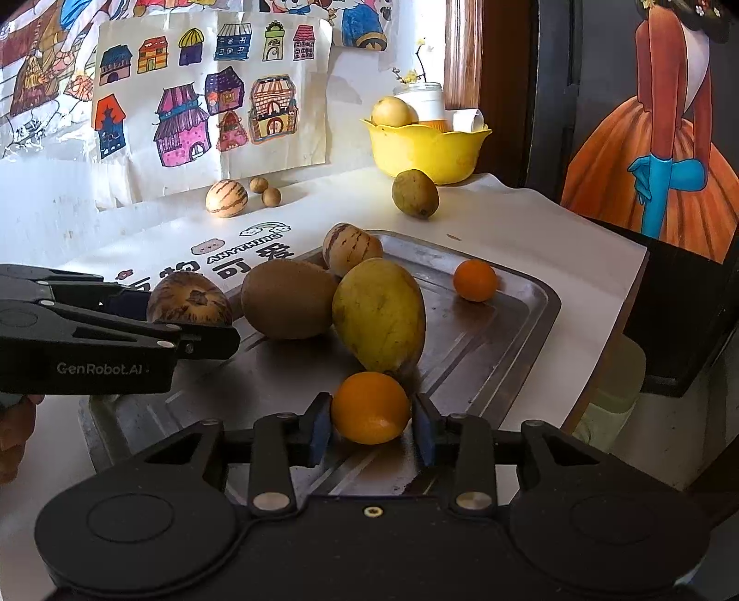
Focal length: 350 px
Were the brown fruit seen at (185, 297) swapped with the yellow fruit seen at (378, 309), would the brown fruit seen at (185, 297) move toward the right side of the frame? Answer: Yes
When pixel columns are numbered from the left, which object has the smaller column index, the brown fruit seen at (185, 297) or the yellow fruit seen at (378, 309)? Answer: The brown fruit
